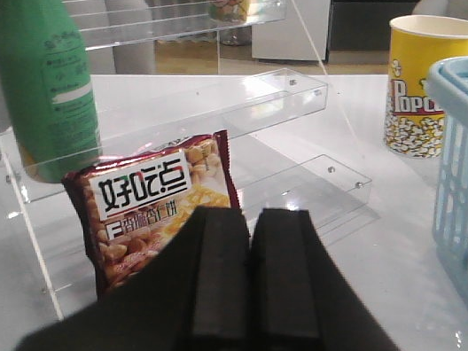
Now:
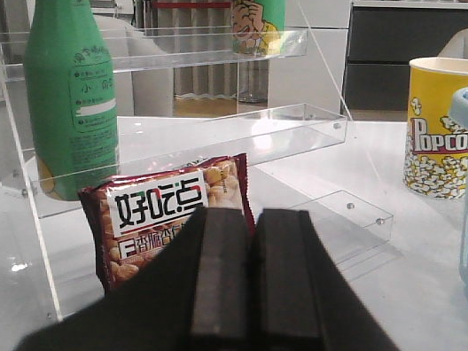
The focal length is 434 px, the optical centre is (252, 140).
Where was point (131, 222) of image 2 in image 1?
[116, 205]
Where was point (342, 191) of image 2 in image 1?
[324, 156]
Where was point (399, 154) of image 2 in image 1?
[381, 111]
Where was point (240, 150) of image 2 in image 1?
[221, 124]
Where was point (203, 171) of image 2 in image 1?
[184, 151]
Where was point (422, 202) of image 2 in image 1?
[400, 162]
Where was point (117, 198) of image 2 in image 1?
[101, 184]
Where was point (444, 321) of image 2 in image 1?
[415, 281]
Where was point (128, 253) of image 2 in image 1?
[115, 235]
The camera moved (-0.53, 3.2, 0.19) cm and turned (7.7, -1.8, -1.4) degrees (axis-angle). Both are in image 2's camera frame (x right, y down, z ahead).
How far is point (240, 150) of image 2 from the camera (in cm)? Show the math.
Match in image 1: (221, 124)
Lens distortion: small
With the camera's turn undone = (221, 124) rotated by (-7.7, 1.8, 1.4) degrees = (234, 182)
Shift in y = 182 - 150 = 32 px
Pixels from centre = 182 - 140 = 42 px
Depth = (focal length * move down - pixels from centre * move ahead) / shift = (434 * 3.2 - 42 * 0.19) / 32 = (1388.8 - 7.98) / 32 = 1380.82 / 32 = 43.2 cm
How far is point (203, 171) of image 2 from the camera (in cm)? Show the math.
Match in image 1: (184, 151)
Lens distortion: small
With the camera's turn undone = (184, 151) rotated by (-7.7, 1.8, 1.4) degrees = (196, 208)
Shift in y = 208 - 171 = 37 px
Pixels from centre = 208 - 140 = 68 px
Depth = (focal length * move down - pixels from centre * move ahead) / shift = (434 * 3.2 - 68 * 0.19) / 37 = (1388.8 - 12.92) / 37 = 1375.88 / 37 = 37.2 cm
